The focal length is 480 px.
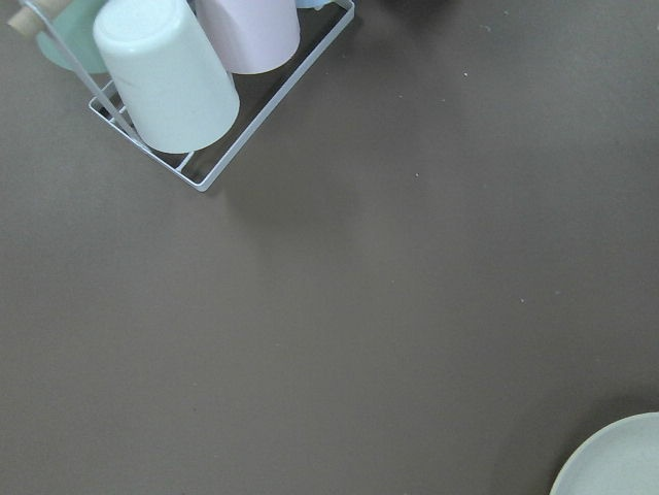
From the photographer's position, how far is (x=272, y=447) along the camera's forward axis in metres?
0.367

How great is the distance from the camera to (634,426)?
34.9cm

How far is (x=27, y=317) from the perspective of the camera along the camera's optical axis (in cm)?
39.3

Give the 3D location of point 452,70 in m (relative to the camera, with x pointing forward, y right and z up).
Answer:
(0.443, 0.113, 0.166)

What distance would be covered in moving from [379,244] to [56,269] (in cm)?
27.3

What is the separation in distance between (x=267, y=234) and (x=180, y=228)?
0.074 meters

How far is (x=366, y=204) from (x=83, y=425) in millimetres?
287

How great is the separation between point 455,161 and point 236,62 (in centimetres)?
20.2

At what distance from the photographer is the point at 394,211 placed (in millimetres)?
411

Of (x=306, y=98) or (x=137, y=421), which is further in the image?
(x=306, y=98)

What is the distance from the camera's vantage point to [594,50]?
1.468 ft

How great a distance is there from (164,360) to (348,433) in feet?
0.515

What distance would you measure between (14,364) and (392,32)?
43.8 centimetres

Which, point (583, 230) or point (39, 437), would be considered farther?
point (583, 230)

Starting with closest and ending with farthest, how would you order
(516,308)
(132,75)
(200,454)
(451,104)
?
1. (132,75)
2. (200,454)
3. (516,308)
4. (451,104)

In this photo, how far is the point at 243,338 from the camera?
15.24 inches

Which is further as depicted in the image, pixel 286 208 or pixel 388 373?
pixel 286 208

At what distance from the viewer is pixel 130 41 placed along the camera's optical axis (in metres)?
0.269

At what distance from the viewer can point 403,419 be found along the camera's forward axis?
14.61 inches

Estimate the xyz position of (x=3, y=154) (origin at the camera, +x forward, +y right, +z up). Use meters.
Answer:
(0.428, -0.293, 0.086)

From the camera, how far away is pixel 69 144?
0.429 m

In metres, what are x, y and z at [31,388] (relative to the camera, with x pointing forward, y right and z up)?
(0.379, -0.237, -0.109)

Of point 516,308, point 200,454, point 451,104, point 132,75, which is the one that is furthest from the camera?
point 451,104
